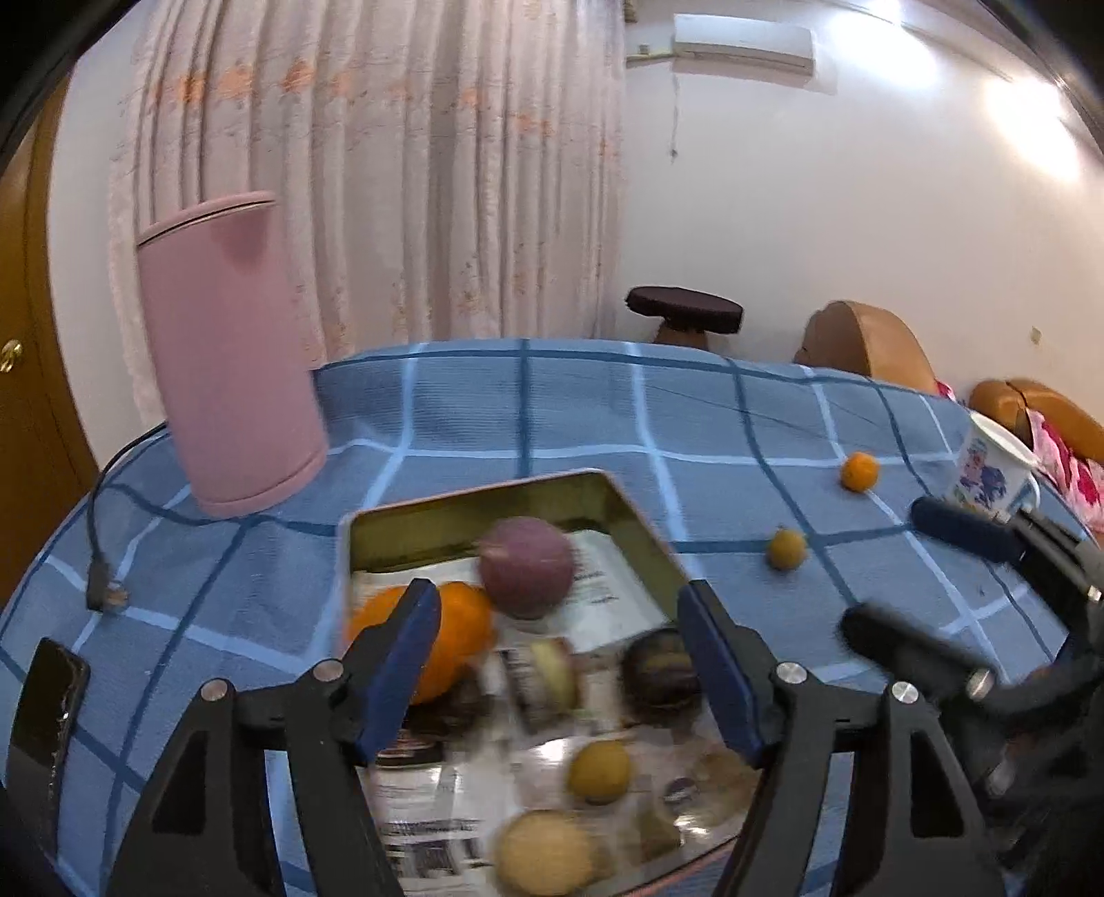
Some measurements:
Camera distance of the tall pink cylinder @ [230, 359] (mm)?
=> 214 mm
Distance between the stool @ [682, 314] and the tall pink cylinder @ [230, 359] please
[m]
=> 1.999 m
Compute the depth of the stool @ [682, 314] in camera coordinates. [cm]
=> 189.2 cm
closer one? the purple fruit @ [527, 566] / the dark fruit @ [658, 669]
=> the dark fruit
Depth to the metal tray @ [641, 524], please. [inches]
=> 8.3 in
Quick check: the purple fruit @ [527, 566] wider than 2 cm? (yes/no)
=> yes
